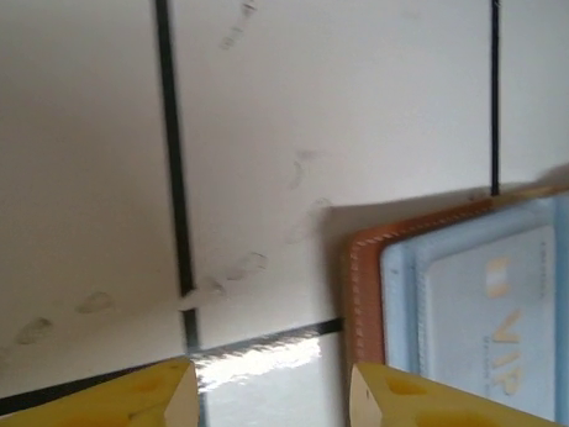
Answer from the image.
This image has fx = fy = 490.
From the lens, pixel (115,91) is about 10 cm away.
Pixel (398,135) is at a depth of 14 cm.
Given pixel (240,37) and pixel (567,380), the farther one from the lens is pixel (567,380).
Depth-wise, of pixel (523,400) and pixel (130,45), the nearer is pixel (130,45).
